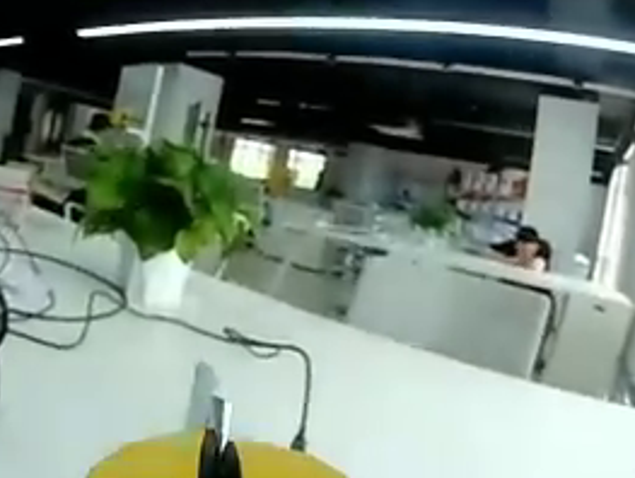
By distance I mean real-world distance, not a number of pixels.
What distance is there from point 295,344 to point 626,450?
1.973 feet

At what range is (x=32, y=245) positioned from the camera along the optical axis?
43.74 inches

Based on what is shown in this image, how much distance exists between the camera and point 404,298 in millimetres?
1148

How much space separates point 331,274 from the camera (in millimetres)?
4252

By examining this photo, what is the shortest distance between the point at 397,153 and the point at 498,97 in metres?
1.28

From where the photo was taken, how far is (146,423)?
506 mm

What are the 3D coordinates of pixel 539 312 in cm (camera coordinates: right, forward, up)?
(47.3, 101.0, -16.2)

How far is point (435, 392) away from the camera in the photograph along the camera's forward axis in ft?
2.62

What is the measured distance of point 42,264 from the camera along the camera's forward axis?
97.2cm

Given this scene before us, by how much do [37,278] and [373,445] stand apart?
690mm

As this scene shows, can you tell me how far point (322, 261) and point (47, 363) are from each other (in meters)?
3.70

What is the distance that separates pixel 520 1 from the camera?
10.794 feet

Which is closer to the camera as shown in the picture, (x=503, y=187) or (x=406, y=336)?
(x=406, y=336)

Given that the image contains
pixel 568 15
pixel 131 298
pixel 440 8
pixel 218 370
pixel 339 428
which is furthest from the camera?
pixel 440 8

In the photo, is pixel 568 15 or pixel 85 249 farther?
pixel 568 15

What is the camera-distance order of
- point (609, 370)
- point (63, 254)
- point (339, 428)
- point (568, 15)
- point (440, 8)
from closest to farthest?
point (339, 428) < point (63, 254) < point (609, 370) < point (568, 15) < point (440, 8)

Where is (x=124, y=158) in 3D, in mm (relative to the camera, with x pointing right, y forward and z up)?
(-346, 868, 143)

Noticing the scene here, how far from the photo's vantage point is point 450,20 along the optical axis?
3673mm

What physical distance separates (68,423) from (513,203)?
513.2cm

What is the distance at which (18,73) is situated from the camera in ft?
15.02

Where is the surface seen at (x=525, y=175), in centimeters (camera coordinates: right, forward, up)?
(218.5, 502.8, 61.8)

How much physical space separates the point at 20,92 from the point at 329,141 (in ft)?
10.89

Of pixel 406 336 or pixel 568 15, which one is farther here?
pixel 568 15
